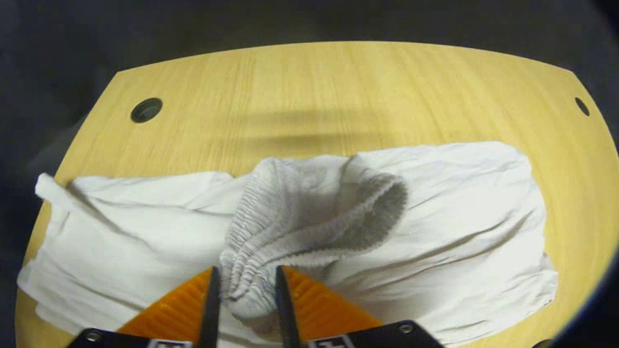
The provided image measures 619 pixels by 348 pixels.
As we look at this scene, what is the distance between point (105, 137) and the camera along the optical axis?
0.299 metres

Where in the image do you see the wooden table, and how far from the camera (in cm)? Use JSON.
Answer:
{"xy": [336, 93], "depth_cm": 32.5}

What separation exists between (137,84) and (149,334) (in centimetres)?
45.2

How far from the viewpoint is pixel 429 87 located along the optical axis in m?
0.330

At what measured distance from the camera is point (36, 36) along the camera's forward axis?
196 millimetres

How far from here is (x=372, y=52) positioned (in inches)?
14.76

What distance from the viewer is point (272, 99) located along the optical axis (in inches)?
12.75

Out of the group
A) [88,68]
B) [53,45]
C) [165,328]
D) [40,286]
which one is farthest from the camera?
[88,68]

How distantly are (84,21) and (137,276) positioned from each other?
1.397 ft

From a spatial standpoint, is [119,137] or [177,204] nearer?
[177,204]

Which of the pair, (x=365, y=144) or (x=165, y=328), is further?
(x=365, y=144)

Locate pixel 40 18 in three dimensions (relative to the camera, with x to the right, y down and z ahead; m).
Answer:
(-0.398, -0.283, 0.173)

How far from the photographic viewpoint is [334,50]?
37.9cm

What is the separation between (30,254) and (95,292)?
16.4cm

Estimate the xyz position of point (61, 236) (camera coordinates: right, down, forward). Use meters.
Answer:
(-0.273, 0.092, 0.196)

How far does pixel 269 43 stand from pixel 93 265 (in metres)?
0.445

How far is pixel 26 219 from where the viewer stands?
1.038ft

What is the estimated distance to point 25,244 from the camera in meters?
0.283
